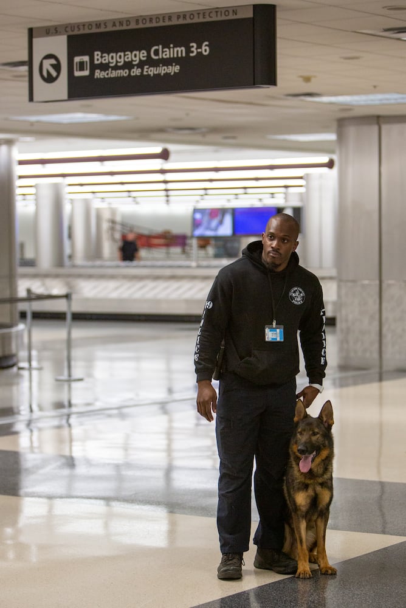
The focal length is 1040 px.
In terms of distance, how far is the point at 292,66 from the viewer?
1044cm

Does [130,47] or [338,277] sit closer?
[130,47]

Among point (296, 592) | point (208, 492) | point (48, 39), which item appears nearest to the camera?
point (296, 592)

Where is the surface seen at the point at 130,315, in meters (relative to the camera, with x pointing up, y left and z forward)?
(-0.29, 1.79, 25.59)

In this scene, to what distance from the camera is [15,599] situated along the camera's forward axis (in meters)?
5.02

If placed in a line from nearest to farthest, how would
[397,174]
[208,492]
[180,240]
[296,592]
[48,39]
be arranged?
[296,592], [208,492], [48,39], [397,174], [180,240]

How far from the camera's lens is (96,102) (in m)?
12.5

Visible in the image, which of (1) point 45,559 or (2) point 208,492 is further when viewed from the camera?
(2) point 208,492

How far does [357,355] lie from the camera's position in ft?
49.1

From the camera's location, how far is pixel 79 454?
884cm

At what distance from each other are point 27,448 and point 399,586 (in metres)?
4.70

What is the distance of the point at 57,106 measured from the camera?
13180mm

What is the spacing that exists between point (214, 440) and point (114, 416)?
71.4 inches

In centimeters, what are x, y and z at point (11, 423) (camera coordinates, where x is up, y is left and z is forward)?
(-121, 194, 1053)

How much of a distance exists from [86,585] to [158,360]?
36.0 feet

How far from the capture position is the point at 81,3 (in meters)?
7.70

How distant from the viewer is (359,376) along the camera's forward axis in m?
14.1

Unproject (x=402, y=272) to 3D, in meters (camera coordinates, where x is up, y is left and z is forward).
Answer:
(0.44, -2.82, 14.66)

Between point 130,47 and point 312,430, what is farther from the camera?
point 130,47

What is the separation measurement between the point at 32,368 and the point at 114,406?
13.5 ft

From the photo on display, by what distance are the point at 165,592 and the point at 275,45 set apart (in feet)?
14.2

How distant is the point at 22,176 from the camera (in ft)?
91.4

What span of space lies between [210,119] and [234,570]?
10.5m
